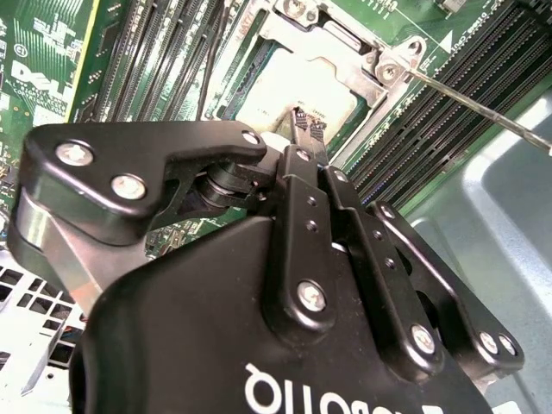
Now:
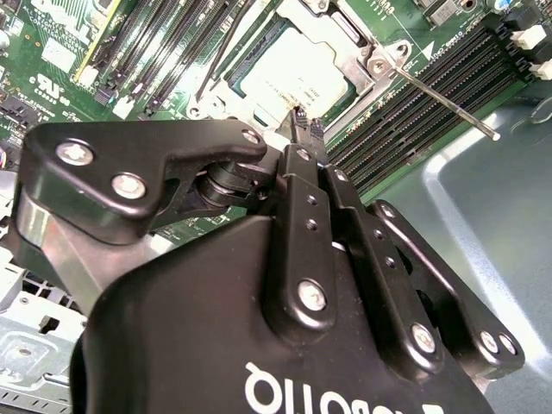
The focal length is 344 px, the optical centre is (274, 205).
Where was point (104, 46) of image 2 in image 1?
[85, 106]
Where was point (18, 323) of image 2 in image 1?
[46, 400]
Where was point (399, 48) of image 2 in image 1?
[411, 46]
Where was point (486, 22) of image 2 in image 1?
out of view
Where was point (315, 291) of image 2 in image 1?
on the gripper
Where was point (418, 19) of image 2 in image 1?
[429, 8]
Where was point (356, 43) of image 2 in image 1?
[358, 51]
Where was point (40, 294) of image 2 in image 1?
hidden
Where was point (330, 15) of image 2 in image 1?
[322, 26]
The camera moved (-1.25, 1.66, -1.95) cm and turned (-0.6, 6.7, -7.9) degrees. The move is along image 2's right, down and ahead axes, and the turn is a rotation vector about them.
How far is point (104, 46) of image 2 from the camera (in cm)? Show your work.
Same point in image 1: (85, 106)
Lens distortion: small
Corrected for the turn = (85, 106) rotated by (0.6, -6.7, 7.9) degrees = (46, 65)
Shift in x = 46 − 104 = -58 px
Pixels from centre = 46 − 274 = -228 px
Depth = (focal length × move right − pixels from centre × move ahead) / shift = (344 × (-1.25) − (-228) × (-1.95)) / (-58) = (-430 − 444.6) / (-58) = -874.6 / (-58) = 15.1 cm
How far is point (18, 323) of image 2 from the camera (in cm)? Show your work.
Same point in image 1: (46, 400)
Lens distortion: small
Corrected for the turn = (46, 400) rotated by (0.6, -6.7, 7.9) degrees = (-43, 375)
Shift in x = -43 − 18 = -61 px
Pixels from centre = -43 − 274 = -317 px
Depth = (focal length × move right − pixels from centre × move ahead) / shift = (344 × (-1.25) − (-317) × (-1.95)) / (-61) = (-430 − 618.15) / (-61) = -1048.15 / (-61) = 17.2 cm
